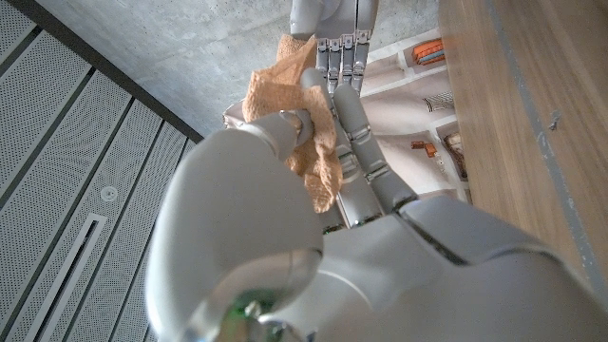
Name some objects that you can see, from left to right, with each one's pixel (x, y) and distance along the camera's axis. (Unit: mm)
small gray object: [108, 194]; 1109 mm
white storage shelf: [394, 88]; 711 mm

